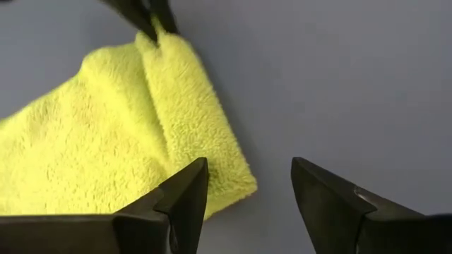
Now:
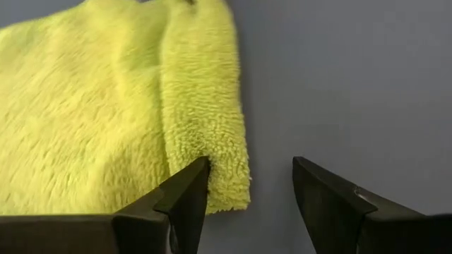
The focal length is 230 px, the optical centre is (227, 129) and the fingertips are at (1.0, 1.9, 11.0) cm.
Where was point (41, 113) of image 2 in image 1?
[73, 164]
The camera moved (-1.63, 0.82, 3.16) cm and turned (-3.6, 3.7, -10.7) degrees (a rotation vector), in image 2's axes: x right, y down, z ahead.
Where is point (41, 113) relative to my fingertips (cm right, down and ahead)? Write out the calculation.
Match in image 1: (73, 164)
Lens distortion: small
With the camera's turn undone = (73, 164) rotated by (3.6, -3.7, 10.7) degrees = (48, 119)
Shift in x = 48 - 41 = 7 px, too small to triangulate
Depth ≈ 13.6 cm
Right of the camera ≈ -11.2 cm
Down from the camera ≈ -0.9 cm
Offset = (right, down, depth) - fingertips = (-11.2, -0.9, 13.6) - (1.0, 1.9, 11.0) = (-12.2, -2.8, 2.6) cm
If I closed now, would that point be between the fingertips? no
